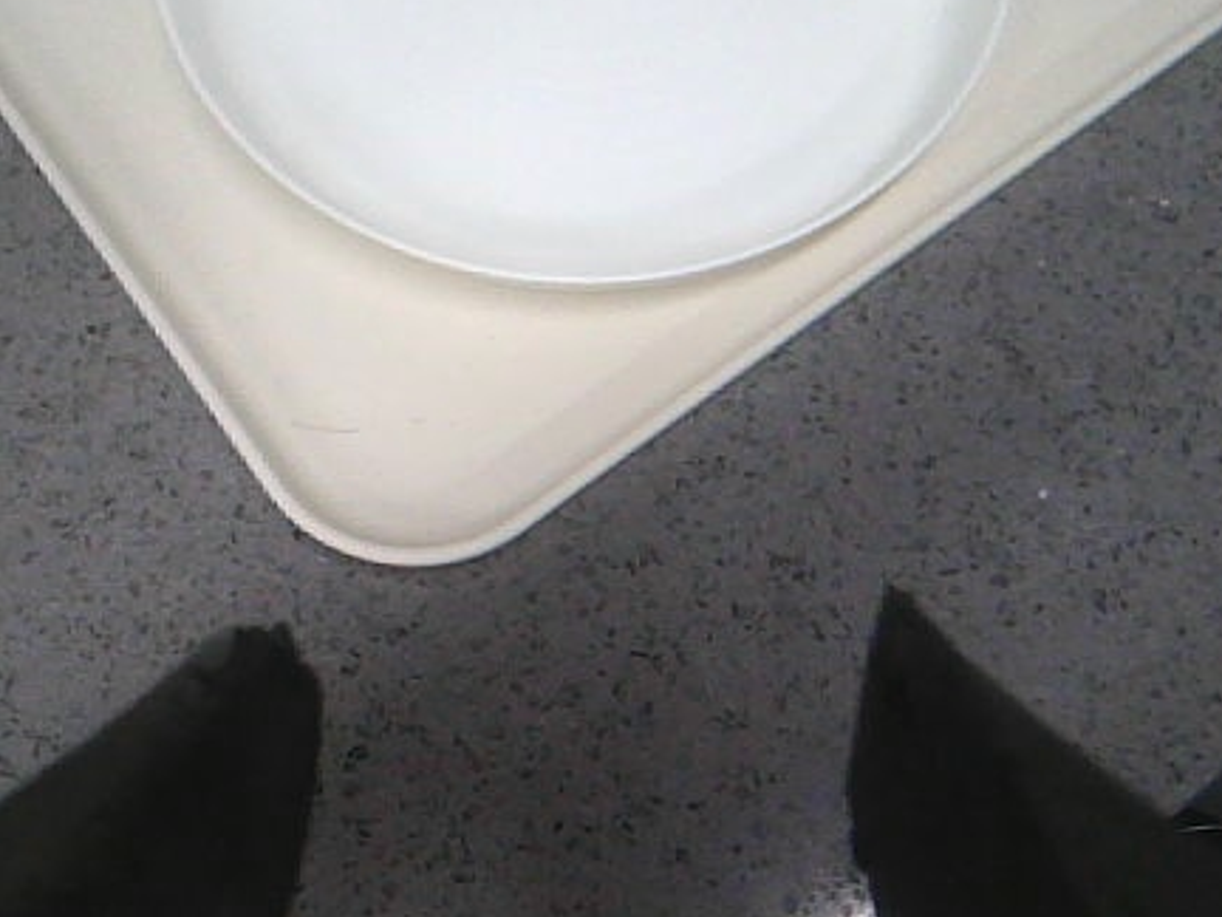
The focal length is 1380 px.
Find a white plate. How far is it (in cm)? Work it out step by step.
Position in the image: (550, 38)
Endpoints: (173, 39), (991, 39)
Size in pixels = 991 - 173 = 818 px
Physical size ≈ 17.1 cm
Distance from the camera = focal length · physical size / size in pixels = 1380 · 17.1 / 818 = 28.8 cm
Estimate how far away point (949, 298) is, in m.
0.288
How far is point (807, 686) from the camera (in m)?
0.258
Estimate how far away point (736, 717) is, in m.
0.256
